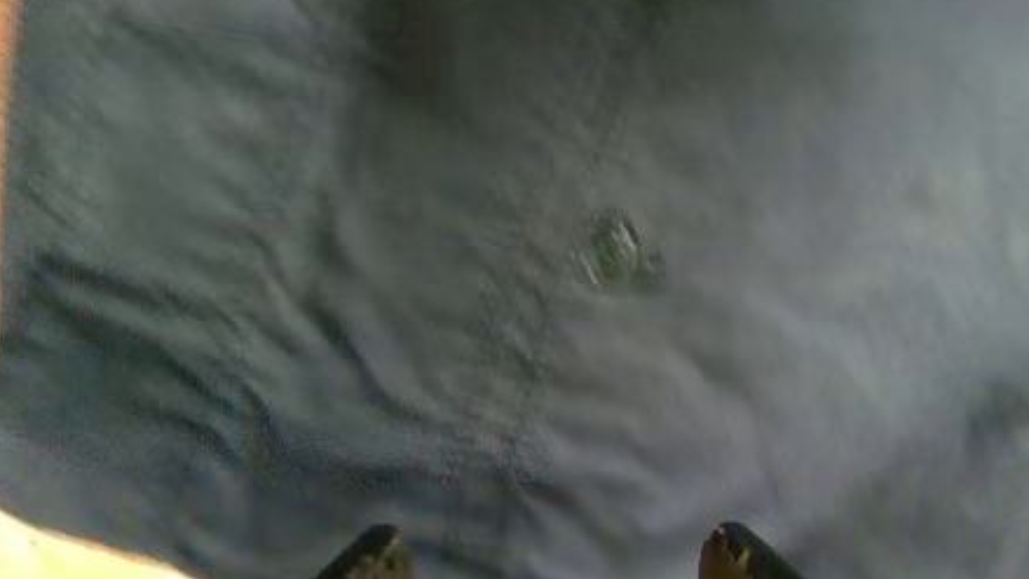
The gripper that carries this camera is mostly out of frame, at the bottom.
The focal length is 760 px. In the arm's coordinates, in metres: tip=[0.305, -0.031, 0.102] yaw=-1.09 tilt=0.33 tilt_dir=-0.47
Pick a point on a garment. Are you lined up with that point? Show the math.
Garment: at (608, 209)
Going straight down, the gripper lands at: (439, 313)
Offset right in the picture ≈ 0.045 m
Offset up in the picture ≈ 0.026 m
Picture right, in the arm's axes = (cos(yaw), sin(yaw)) = (cos(-1.09), sin(-1.09)) = (0.462, -0.887)
Picture up, in the arm's axes = (-sin(yaw), cos(yaw)) = (0.887, 0.462)
Move = offset right × picture right + offset up × picture up = 0.045 × (0.462, -0.887) + 0.026 × (0.887, 0.462) = (0.044, -0.028) m
New position = tip + move = (0.305, -0.031) + (0.044, -0.028) = (0.349, -0.059) m
Distance to move = √(0.044² + (-0.028)²) = 0.052 m
Lined up (within 0.02 m)? 0.052 ≥ 0.02, so no
